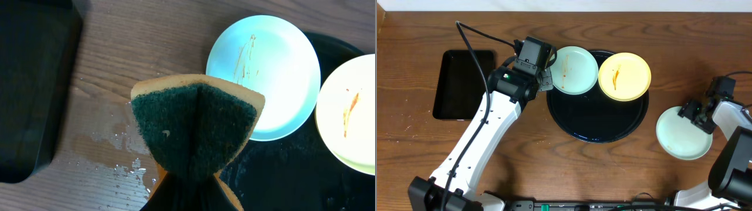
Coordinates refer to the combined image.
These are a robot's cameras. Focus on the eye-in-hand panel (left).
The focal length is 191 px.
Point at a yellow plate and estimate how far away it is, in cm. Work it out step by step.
Pixel: (351, 117)
Opposite edges: (344, 62), (344, 164)
Size in the image = 164 − 62 = 102 px
Actual size ≈ 15.6 cm
Distance from the camera = focal length × actual size ÷ size in the image = 191 × 15.6 ÷ 102 = 29.2 cm
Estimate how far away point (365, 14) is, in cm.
34.6
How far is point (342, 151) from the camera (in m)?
0.302
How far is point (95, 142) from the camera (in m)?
0.289
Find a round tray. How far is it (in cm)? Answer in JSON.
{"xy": [281, 176], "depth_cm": 29.9}
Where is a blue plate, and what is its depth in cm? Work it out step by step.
Pixel: (269, 70)
Opposite edges: (234, 22), (302, 123)
Size in the image = √((302 − 234)² + (123 − 22)²) = 122 px
Actual size ≈ 18.9 cm
Distance from the camera = focal length × actual size ÷ size in the image = 191 × 18.9 ÷ 122 = 29.6 cm
